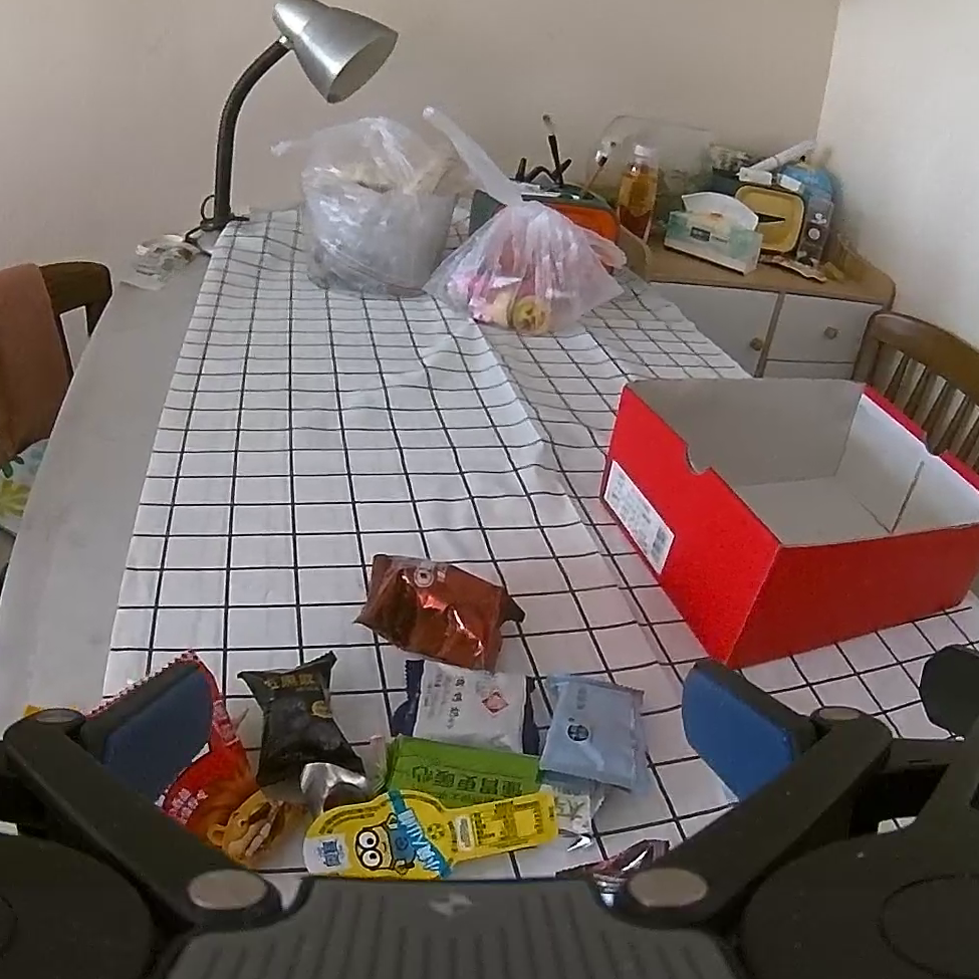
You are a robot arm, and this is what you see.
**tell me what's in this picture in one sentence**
a gripper is over a table with a checked cloth, with a pile of colourful snack packets in front of it, an empty red box to the right, and plastic bags and a desk lamp at the far end.

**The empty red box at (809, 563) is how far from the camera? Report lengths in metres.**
approx. 0.415 m

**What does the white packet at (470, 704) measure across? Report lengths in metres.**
approx. 0.058 m

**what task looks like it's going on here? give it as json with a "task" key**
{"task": "picking up snack packets from the table, probably to put them in the red box"}

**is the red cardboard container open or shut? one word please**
open

